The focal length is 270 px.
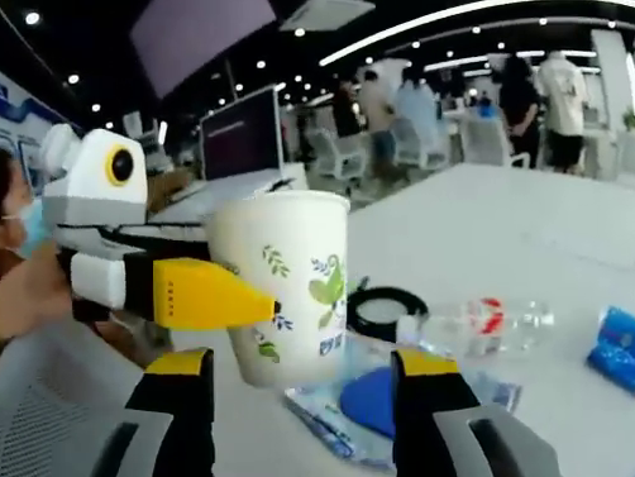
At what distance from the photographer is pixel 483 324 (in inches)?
8.20

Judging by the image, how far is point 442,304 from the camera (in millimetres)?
319

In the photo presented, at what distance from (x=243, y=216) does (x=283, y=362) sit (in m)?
0.061

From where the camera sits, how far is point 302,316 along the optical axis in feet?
0.332

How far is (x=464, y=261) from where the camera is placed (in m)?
0.390

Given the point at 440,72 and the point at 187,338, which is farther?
the point at 440,72

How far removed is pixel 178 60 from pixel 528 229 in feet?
3.228

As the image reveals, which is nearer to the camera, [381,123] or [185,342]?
[185,342]

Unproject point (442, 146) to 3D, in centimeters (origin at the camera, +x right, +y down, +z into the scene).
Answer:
(132.7, -96.4, 250.6)

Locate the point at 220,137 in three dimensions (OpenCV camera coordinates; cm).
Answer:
(-28.9, -30.7, 73.3)

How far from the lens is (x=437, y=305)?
0.319 m

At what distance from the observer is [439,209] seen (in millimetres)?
614

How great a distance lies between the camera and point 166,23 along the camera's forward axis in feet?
1.745

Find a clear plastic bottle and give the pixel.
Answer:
(478, 320)

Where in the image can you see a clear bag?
(330,423)

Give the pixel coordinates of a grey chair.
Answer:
[29,444]

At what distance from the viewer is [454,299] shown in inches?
12.60

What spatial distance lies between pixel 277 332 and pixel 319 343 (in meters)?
0.018

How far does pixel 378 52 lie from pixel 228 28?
4.456m

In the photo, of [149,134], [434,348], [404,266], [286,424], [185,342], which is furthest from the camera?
[149,134]

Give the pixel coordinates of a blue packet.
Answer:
[629,349]
